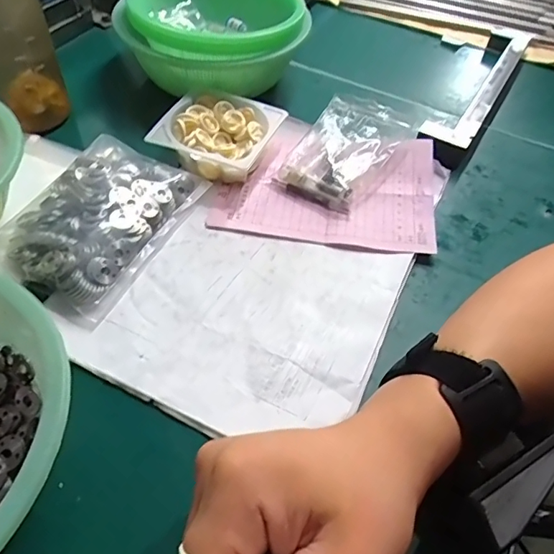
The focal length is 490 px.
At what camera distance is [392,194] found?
40.9 centimetres

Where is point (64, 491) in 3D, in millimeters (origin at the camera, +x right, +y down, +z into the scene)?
(-111, 112, 254)

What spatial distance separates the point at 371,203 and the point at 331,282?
0.095 m

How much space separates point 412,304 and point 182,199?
7.59 inches

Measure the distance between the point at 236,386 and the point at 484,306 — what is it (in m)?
0.153

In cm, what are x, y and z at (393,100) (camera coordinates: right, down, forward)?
(12.5, -18.8, 51.9)

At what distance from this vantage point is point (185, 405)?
284 mm

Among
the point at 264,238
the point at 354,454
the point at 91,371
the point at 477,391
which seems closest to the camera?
the point at 354,454

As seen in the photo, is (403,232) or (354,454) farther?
(403,232)

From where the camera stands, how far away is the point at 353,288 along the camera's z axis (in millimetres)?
348

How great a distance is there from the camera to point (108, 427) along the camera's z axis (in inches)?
10.94

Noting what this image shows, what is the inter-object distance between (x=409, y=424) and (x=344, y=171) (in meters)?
0.234

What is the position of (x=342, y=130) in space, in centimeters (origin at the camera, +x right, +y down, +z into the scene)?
(5.9, -13.2, 43.7)

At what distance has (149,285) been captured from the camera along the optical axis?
34.0cm

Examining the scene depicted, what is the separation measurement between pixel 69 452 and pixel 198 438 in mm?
70

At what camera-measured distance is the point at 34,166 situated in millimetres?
393

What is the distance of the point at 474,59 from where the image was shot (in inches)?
24.23

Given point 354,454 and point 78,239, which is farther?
point 78,239

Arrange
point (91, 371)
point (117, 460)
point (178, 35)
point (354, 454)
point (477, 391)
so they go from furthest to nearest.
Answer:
point (178, 35) > point (91, 371) > point (117, 460) > point (477, 391) > point (354, 454)

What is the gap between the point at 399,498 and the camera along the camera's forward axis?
0.194 metres

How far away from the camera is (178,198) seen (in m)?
0.381

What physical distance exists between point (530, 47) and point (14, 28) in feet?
1.865

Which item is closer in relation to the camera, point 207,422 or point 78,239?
point 207,422
